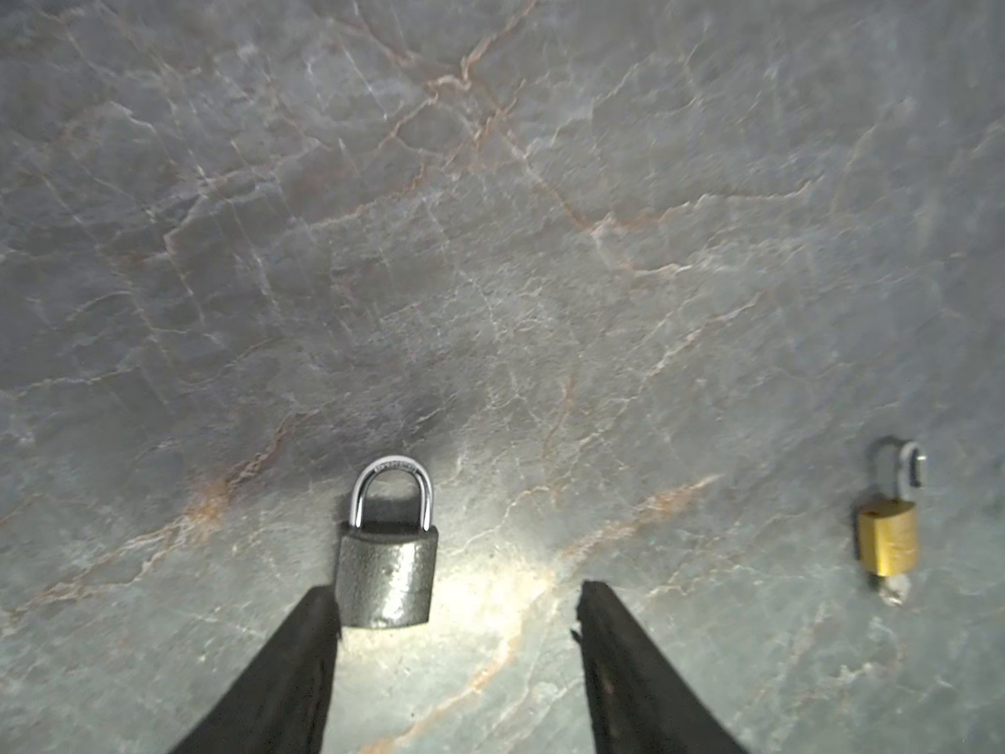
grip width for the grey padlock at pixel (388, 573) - 0.03 m
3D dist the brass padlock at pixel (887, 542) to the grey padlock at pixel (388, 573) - 0.21 m
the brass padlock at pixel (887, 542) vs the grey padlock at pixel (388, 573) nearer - The grey padlock
